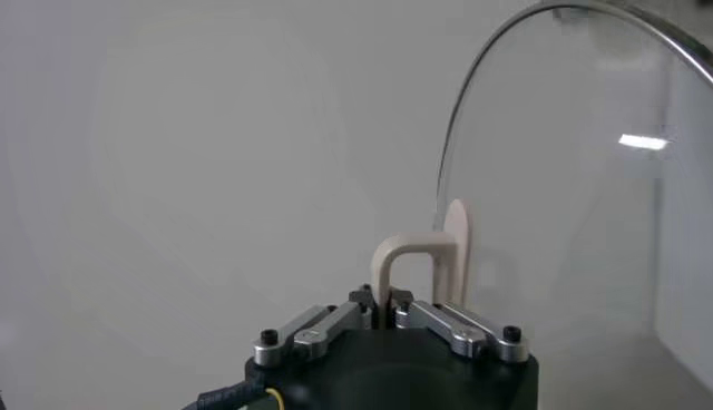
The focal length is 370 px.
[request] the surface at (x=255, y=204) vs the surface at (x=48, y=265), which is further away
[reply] the surface at (x=48, y=265)
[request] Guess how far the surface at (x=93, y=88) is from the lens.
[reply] about 63.1 cm
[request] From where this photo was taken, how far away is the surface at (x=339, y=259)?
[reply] about 63.7 cm
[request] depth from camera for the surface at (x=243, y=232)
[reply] about 65.5 cm
